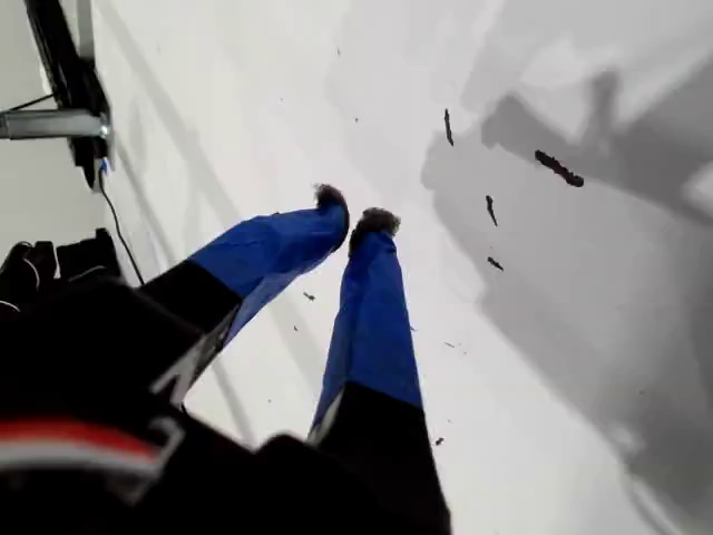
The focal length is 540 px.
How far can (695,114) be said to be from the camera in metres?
0.10

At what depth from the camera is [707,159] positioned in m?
0.10
